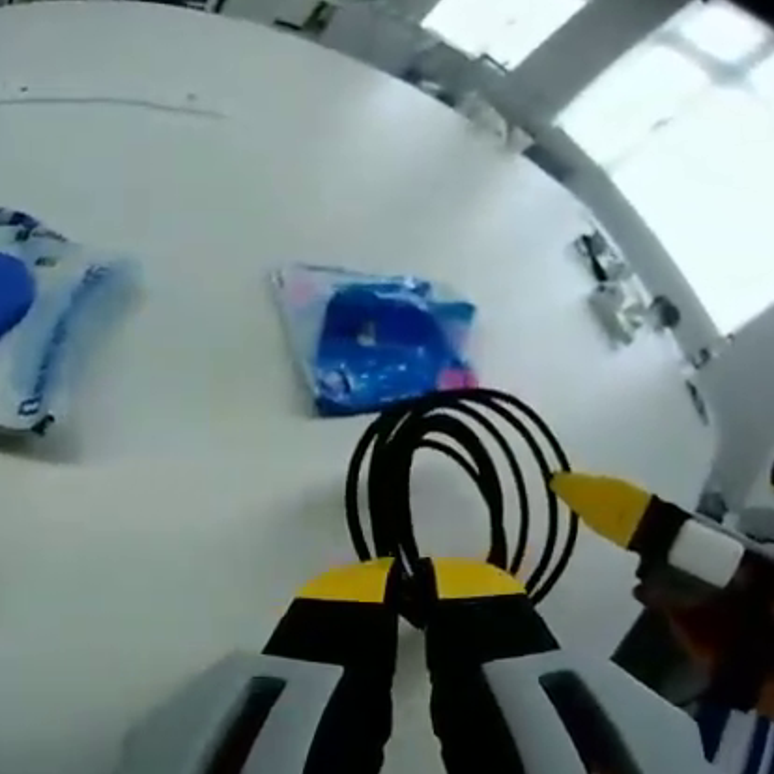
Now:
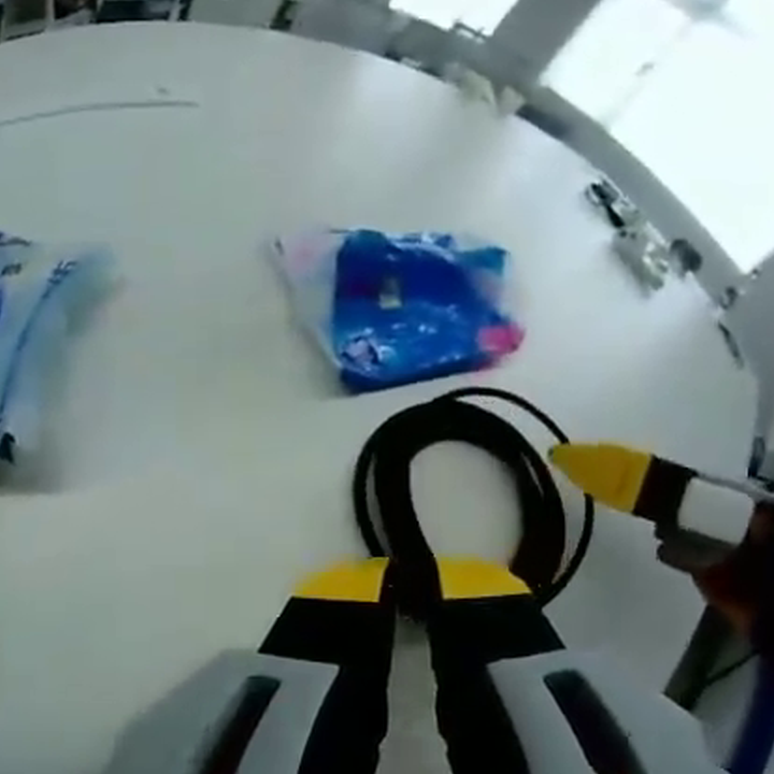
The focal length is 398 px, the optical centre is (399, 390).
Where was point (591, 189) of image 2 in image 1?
[581, 240]
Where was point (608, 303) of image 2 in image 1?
[571, 356]
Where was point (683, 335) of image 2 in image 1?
[648, 390]
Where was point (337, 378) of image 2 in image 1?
[313, 402]
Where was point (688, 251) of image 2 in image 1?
[669, 308]
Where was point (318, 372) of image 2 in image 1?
[299, 395]
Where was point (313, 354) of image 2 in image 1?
[297, 379]
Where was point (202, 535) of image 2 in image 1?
[193, 514]
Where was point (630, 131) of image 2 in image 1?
[631, 182]
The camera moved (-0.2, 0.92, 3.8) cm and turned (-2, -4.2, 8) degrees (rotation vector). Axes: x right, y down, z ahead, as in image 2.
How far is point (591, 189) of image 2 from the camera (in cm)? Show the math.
Same point in image 1: (581, 240)
Lens distortion: too large to triangulate
Depth by eye: about 75.6 cm
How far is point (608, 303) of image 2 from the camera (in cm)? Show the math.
Same point in image 1: (571, 356)
Lens distortion: too large to triangulate
Depth by eye: about 40.0 cm
